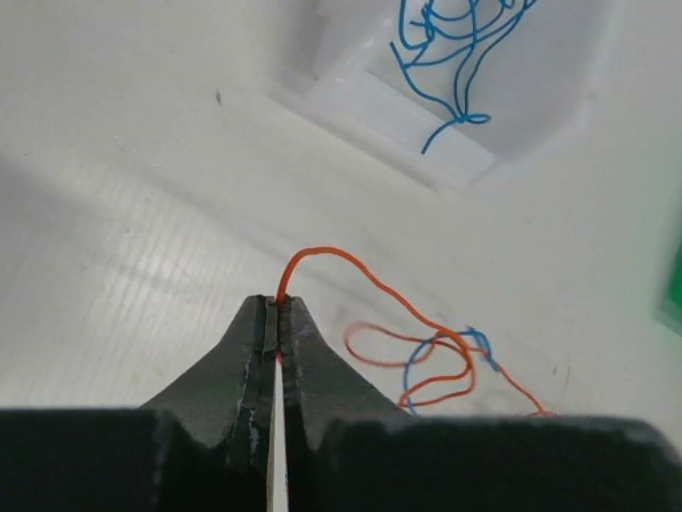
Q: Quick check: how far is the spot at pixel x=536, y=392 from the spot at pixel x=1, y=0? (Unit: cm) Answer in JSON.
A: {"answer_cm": 37.9}
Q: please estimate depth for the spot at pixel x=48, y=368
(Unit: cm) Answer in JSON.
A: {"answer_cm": 23.1}
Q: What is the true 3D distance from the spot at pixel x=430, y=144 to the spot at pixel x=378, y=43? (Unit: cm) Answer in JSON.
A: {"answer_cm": 6.6}
